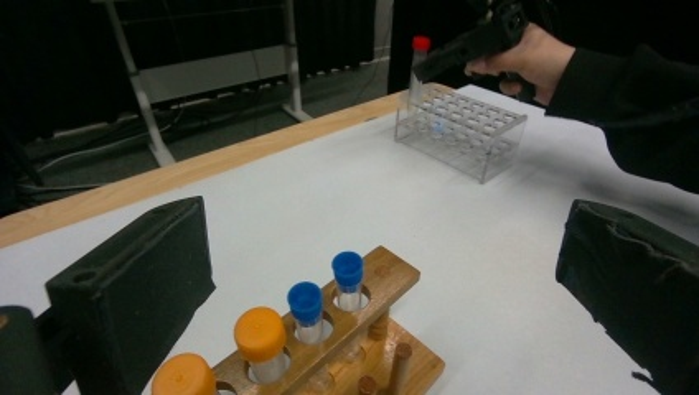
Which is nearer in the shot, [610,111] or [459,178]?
[610,111]

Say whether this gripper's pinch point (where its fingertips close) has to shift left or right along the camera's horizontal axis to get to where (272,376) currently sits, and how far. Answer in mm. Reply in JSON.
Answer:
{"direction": "left", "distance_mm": 46}

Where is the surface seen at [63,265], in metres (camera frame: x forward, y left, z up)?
(0.343, 0.276, -0.065)

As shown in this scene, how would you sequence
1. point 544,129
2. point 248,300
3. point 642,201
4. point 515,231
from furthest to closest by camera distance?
point 544,129
point 642,201
point 515,231
point 248,300

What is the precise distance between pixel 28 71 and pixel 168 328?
7.267 feet

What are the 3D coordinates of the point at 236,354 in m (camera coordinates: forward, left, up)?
(0.182, 0.058, -0.080)

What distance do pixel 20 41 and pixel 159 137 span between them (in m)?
0.711

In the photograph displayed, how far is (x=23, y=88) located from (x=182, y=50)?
722 mm

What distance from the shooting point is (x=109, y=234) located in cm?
37.8

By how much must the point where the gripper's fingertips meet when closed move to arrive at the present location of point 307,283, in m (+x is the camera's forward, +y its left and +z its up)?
(0.061, 0.030, -0.034)

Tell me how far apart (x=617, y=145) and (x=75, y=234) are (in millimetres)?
596

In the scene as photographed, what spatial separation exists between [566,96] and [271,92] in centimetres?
215.5

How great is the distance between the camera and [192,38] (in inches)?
71.98

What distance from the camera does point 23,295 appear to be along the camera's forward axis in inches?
12.38

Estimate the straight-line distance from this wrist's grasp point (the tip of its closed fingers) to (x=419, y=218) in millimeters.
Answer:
301

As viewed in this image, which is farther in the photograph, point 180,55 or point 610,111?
point 180,55

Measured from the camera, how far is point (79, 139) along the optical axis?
1.816m

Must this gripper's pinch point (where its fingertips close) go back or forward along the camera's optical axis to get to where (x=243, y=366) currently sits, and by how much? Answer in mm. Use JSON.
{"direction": "forward", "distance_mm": 64}

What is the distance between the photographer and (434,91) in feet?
1.746

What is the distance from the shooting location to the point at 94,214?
0.432 metres

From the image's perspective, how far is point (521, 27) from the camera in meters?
0.385

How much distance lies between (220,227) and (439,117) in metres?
0.305

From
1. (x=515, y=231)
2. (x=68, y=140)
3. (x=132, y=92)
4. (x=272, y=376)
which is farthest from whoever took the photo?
(x=132, y=92)

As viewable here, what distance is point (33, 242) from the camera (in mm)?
368

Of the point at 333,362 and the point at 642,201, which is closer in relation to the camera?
the point at 333,362

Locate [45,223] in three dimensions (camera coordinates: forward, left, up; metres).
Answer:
(0.419, 0.359, -0.029)

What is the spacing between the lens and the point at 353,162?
1.641 feet
